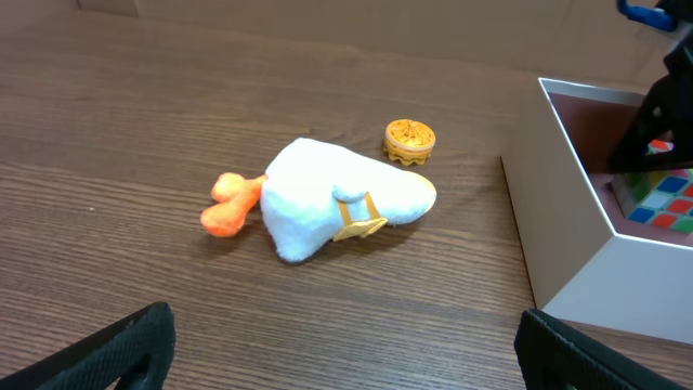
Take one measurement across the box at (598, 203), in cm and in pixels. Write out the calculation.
Actual span ≈ 20.9 cm
Endpoints: (570, 82), (628, 331)
Span in pixels = √((628 - 570)² + (331 - 82)²) = 256 px
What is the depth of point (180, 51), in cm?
50.7
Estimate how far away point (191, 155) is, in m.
0.345
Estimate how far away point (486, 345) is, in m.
0.232
